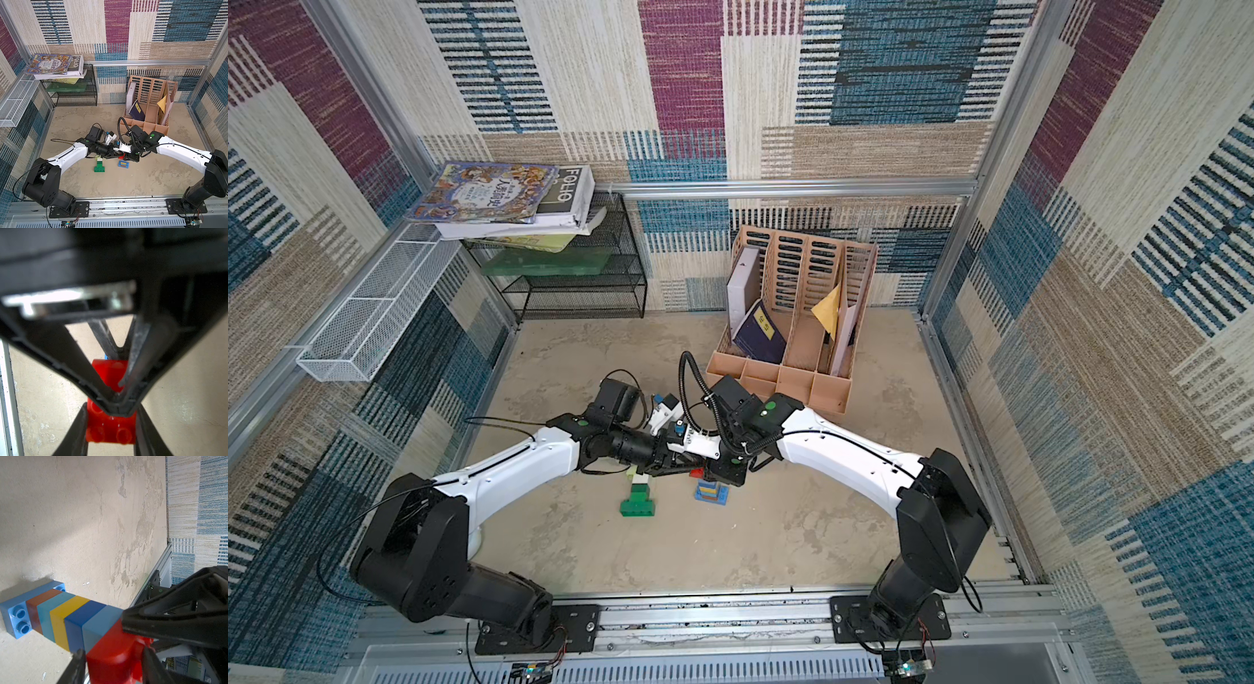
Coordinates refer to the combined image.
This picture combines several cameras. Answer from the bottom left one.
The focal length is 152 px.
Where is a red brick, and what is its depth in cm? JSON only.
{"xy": [112, 664], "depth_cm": 8.4}
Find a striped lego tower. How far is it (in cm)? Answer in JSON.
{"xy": [56, 617], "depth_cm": 13.0}
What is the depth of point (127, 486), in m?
0.303
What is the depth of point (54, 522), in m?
0.178
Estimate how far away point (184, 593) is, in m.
0.117
